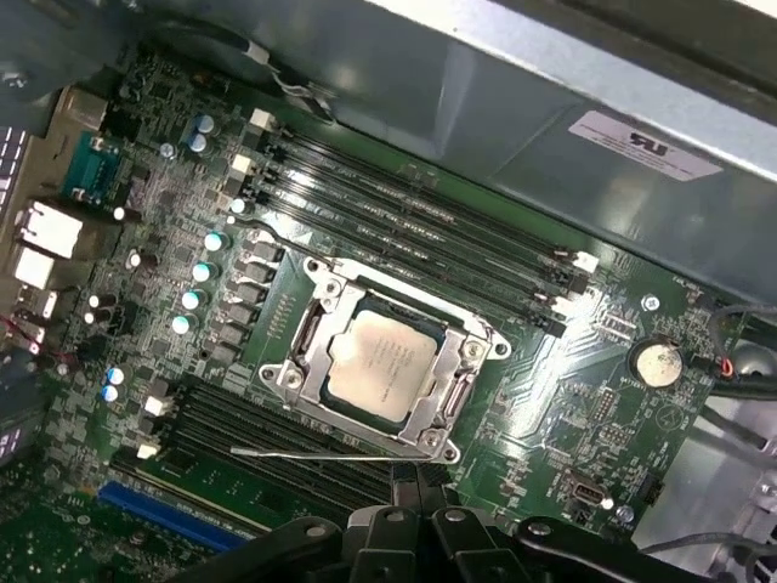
### What does the cpu at (383,362) measure across? Give it in centimetres.
About 4.6 centimeters

### Depth reading at the cpu at (383,362)? Give it in centimetres.
About 21.8 centimeters

### Not the length, the width: how wide is the round coin battery at (658,362)? Give it in centimetres.
About 2.2 centimeters

### What's the range from the camera to the round coin battery at (658,362)? Give it in centimetres.
About 21.4 centimeters

